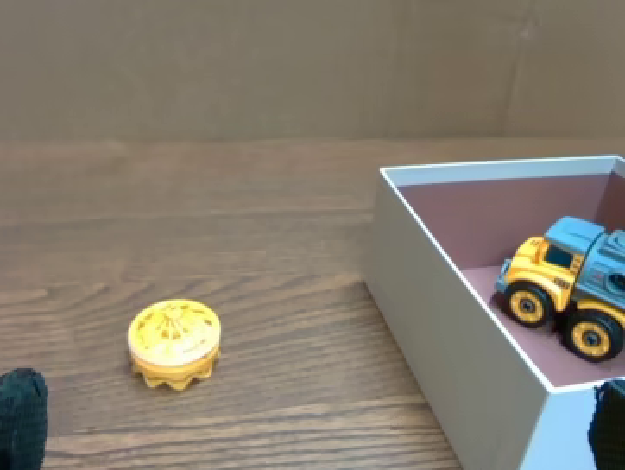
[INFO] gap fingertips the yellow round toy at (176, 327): 0.24 meters.
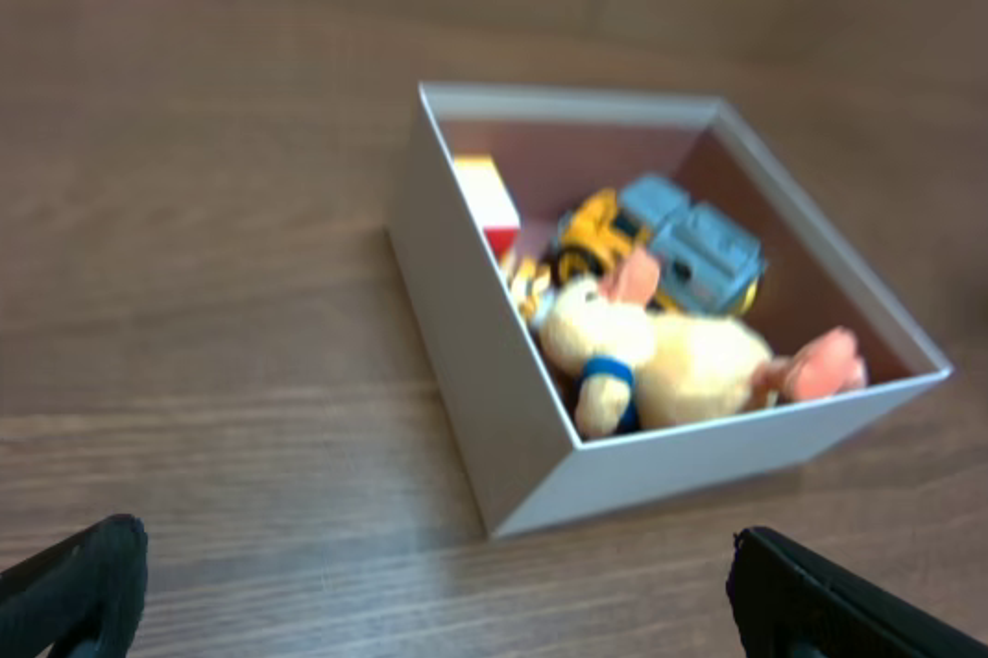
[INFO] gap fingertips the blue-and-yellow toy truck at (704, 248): 0.26 meters.
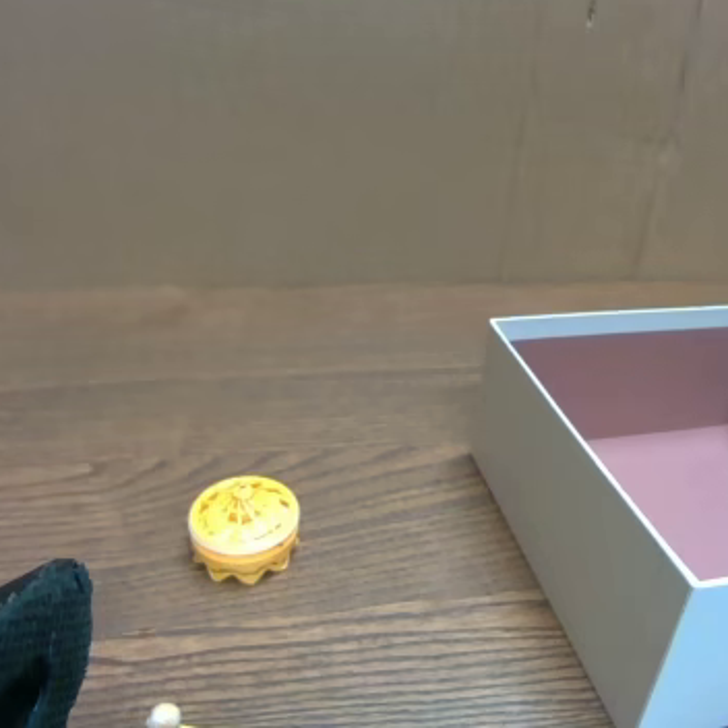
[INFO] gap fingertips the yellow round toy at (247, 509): 0.24 meters.
